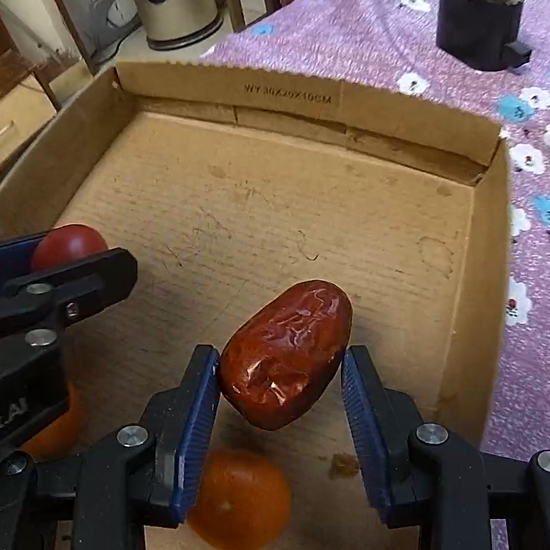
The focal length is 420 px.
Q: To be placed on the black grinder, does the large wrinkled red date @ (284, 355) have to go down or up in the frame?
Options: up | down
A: up
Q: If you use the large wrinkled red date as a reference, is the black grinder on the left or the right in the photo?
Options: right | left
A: right
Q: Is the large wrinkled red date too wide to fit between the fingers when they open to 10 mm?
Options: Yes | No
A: Yes
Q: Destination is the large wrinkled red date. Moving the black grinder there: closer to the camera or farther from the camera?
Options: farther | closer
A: closer
